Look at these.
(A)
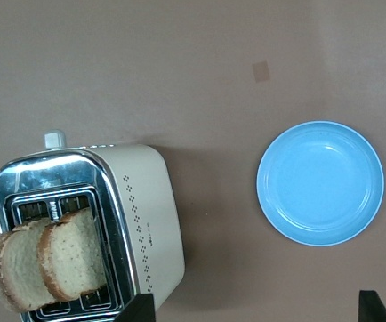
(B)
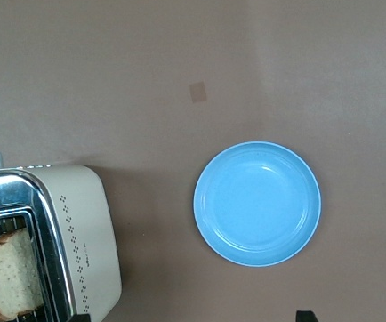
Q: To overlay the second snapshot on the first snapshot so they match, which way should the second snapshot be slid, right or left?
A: Right.
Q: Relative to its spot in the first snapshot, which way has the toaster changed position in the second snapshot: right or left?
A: Left.
